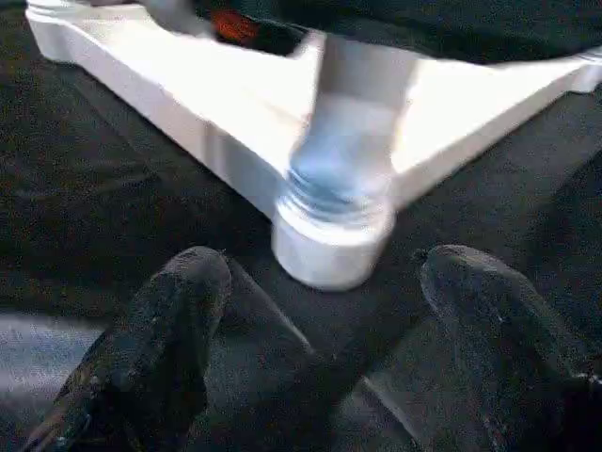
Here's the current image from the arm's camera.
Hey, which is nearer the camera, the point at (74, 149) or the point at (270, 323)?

point at (270, 323)

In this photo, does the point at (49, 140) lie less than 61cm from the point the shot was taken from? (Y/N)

Y

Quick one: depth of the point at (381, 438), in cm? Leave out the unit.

16.1

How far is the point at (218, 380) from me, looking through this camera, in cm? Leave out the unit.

17.1

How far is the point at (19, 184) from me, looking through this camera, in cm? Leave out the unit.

24.4

